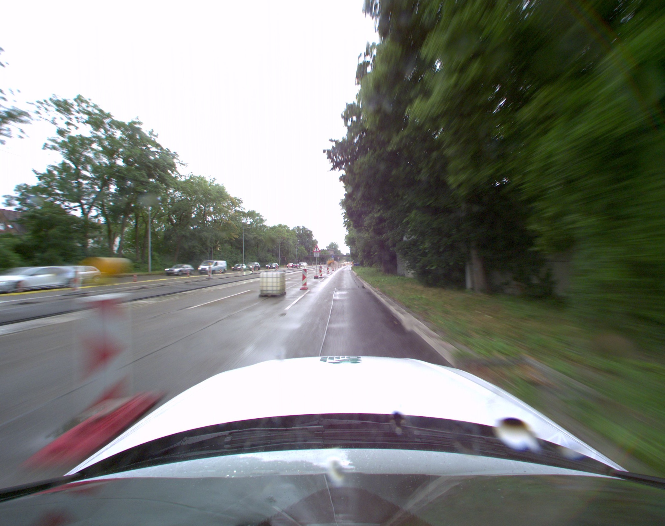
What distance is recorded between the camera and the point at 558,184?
4.65 meters

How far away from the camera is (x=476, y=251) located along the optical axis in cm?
938

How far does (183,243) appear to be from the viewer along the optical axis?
40085 mm

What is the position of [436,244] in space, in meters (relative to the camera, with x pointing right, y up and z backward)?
(4.39, 0.75, -10.47)

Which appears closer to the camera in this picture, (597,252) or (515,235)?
(597,252)

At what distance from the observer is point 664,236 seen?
316 centimetres

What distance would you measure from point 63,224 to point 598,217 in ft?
111

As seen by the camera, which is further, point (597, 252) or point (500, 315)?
point (500, 315)

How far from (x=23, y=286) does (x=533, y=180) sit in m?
22.6

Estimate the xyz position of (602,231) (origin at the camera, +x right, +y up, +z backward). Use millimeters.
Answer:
(4402, 515, -3992)

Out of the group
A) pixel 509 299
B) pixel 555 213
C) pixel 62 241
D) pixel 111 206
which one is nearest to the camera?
pixel 555 213

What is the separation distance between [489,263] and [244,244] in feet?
192

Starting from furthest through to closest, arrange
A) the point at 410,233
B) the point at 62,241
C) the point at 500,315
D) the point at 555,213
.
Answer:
the point at 62,241 → the point at 410,233 → the point at 500,315 → the point at 555,213

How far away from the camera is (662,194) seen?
310 centimetres

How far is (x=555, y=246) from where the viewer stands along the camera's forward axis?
5.32 meters

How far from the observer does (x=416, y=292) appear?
9.99 meters

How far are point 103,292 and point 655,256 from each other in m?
20.5

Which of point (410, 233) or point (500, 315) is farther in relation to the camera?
point (410, 233)

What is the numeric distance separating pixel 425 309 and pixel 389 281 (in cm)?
831

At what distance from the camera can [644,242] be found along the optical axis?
3.34m

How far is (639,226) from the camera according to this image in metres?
3.40

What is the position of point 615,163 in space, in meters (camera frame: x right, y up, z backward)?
(4.05, 1.41, -3.49)

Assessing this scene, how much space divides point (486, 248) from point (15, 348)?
12.9 m
